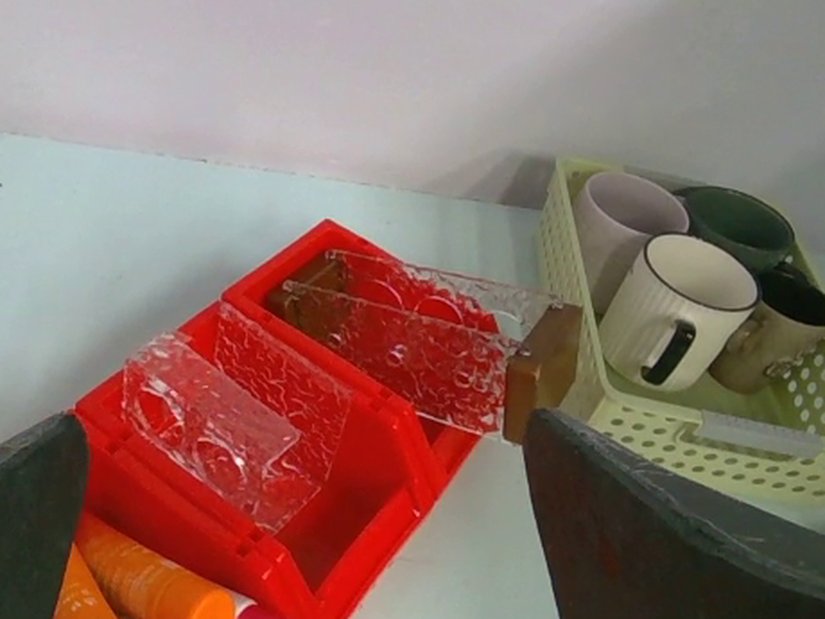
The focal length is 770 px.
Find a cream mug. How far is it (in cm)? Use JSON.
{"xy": [675, 304], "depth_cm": 54.4}
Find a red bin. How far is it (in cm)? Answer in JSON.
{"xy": [361, 485], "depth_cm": 48.0}
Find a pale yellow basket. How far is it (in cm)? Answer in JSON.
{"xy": [782, 438], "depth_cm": 48.5}
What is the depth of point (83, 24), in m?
0.654
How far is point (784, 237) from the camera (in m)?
0.641
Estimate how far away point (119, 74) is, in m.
0.683
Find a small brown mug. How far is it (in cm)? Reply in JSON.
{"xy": [775, 327], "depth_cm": 56.5}
